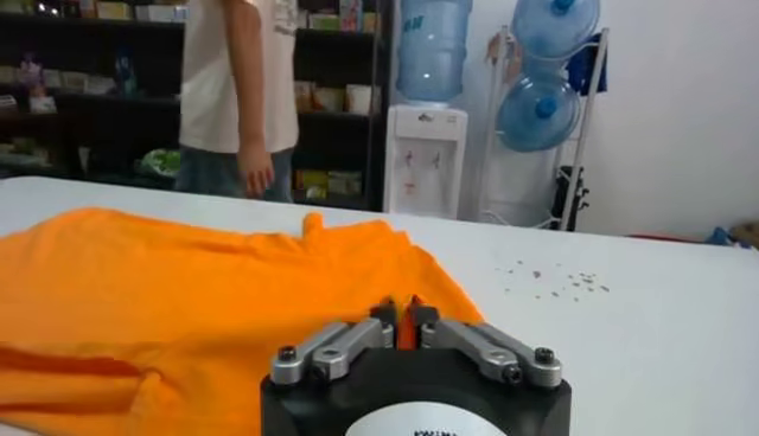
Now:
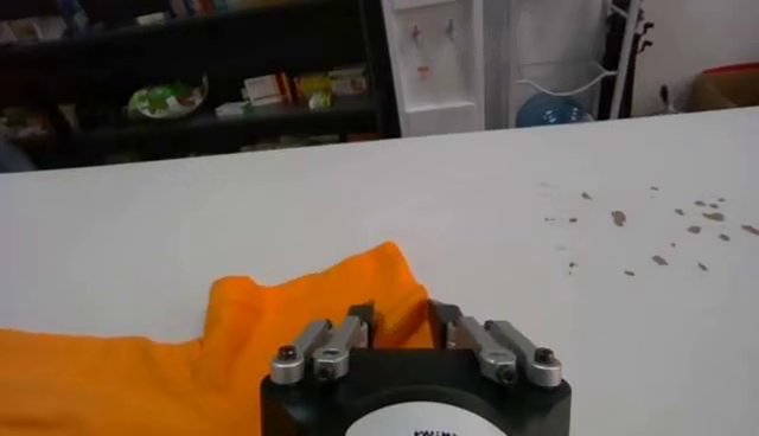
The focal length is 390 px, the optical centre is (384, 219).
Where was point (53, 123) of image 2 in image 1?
[68, 160]
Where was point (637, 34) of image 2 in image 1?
[577, 196]
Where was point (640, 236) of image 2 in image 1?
[548, 284]
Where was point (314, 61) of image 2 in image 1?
[318, 160]
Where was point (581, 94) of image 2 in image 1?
hidden
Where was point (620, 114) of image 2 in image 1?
hidden
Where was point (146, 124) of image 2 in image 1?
[150, 179]
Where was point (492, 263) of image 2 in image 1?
[462, 284]
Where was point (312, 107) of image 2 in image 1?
[309, 196]
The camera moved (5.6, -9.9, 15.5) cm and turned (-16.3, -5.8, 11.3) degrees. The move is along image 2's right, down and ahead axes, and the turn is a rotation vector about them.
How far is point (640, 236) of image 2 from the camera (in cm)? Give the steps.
Match in image 1: (548, 284)
Lens distortion: small
With the camera's turn undone = (548, 284) rotated by (16.3, 5.8, -11.3) degrees = (597, 134)
Disparity in y = 134 - 236 = -102 px
Pixels from centre = 134 - 219 = -85 px
Depth = (focal length * move down - pixels from centre * move ahead) / disparity = (390 * (-9.9) - (-85) * 15.5) / (-102) = (-3861 - (-1317.5)) / (-102) = -2543.5 / (-102) = 24.9 cm
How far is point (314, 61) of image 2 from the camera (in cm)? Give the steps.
Match in image 1: (318, 160)
Lens distortion: small
With the camera's turn undone = (318, 160) rotated by (16.3, 5.8, -11.3) degrees = (332, 52)
Disparity in x = 332 - 314 = 18 px
Pixels from centre = 332 - 384 = -52 px
Depth = (focal length * move right - pixels from centre * move ahead) / disparity = (390 * 5.6 - (-52) * 15.5) / 18 = (2184 - (-806)) / 18 = 2990 / 18 = 166.1 cm
